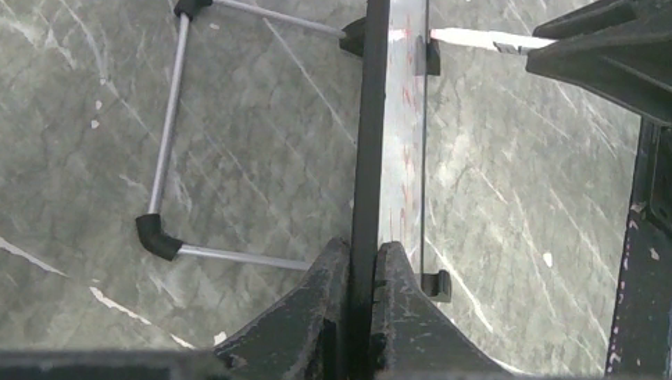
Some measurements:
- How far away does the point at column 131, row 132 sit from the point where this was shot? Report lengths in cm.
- 30.8 centimeters from the camera.
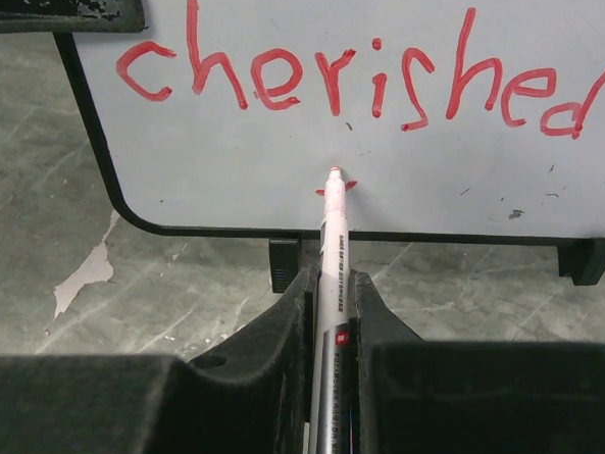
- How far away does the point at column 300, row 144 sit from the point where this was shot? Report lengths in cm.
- 17.5 centimeters from the camera.
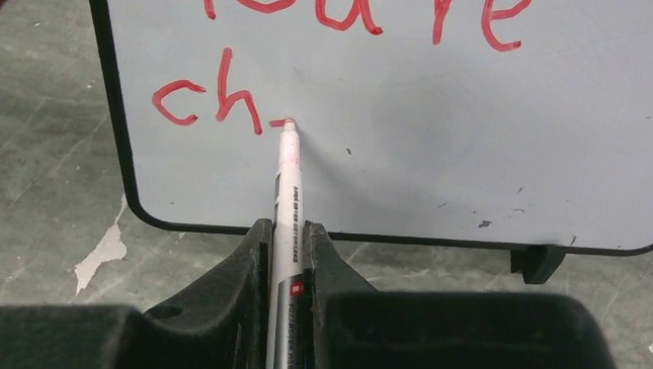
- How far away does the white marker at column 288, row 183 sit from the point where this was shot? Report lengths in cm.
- 15.1 centimeters from the camera.
